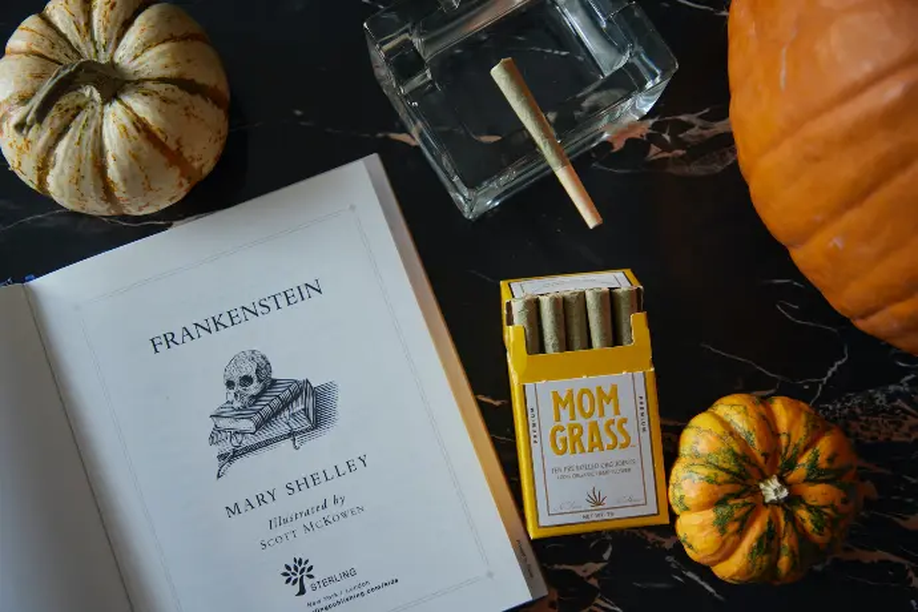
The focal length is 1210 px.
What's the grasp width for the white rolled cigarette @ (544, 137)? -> Approximately 8mm.
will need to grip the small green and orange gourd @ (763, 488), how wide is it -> Approximately 69mm.
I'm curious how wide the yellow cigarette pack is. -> Approximately 51mm.
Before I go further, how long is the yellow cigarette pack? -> Approximately 91mm.
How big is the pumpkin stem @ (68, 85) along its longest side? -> Approximately 39mm.
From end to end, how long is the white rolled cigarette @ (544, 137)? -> Approximately 70mm.
